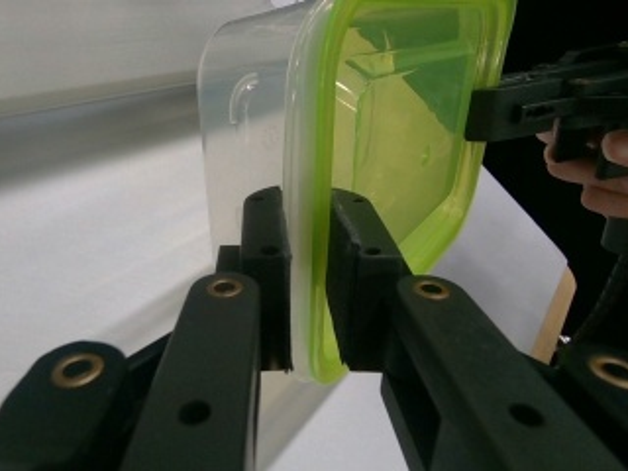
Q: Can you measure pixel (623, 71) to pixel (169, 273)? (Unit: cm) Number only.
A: 24.5
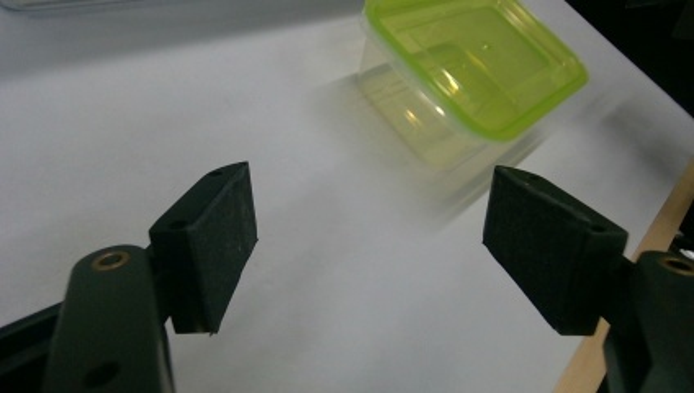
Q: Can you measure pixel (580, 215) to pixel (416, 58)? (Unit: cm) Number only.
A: 13.7
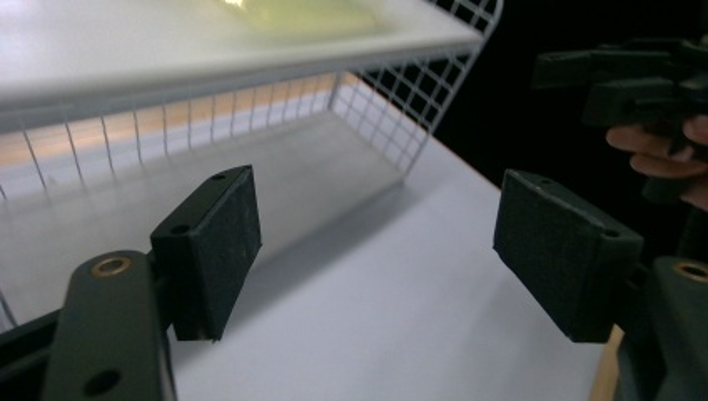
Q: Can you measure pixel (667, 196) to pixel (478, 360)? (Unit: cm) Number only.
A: 20.9
